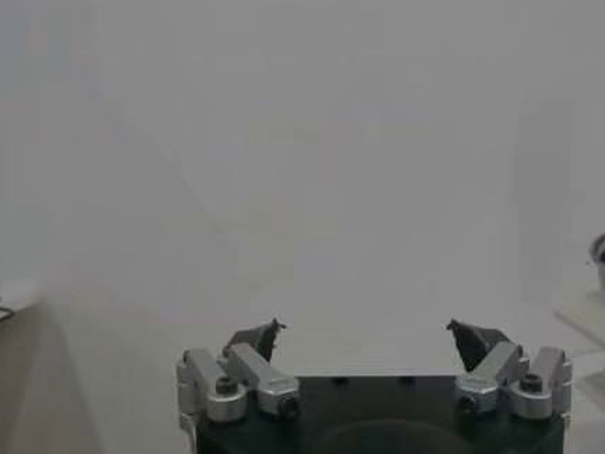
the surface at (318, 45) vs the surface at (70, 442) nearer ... the surface at (318, 45)
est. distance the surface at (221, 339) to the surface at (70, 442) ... 30.7 centimetres
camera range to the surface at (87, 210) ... 67.0 centimetres
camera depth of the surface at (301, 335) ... 67.2 centimetres
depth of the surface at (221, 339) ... 68.5 centimetres
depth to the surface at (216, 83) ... 61.8 centimetres
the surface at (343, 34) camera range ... 58.8 centimetres
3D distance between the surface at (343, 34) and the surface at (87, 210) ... 42.7 centimetres
